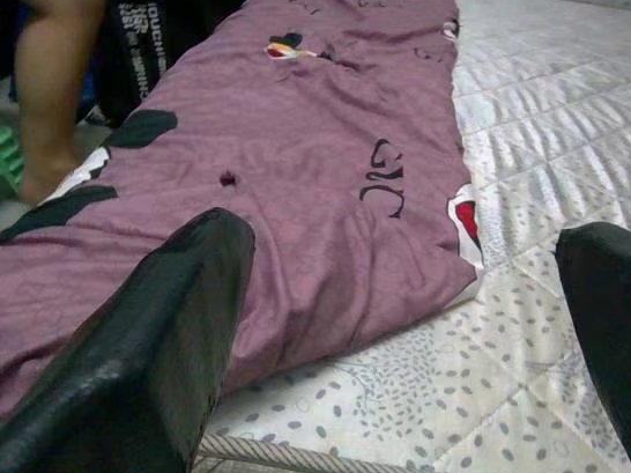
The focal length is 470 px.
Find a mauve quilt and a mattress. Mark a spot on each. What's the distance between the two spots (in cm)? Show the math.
Mauve quilt: pixel (306, 120), depth ≈ 58.5 cm
Mattress: pixel (596, 112), depth ≈ 74.8 cm
Offset across the image ≈ 44.3 cm
Depth offset = 74.8 − 58.5 = 16.3 cm
Distance = √(offset across the image² + depth offset²) = √(44.3² + 16.3²) = 47.2 cm
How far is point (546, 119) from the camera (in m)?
0.709
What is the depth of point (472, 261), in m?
0.419
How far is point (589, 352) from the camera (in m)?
0.091
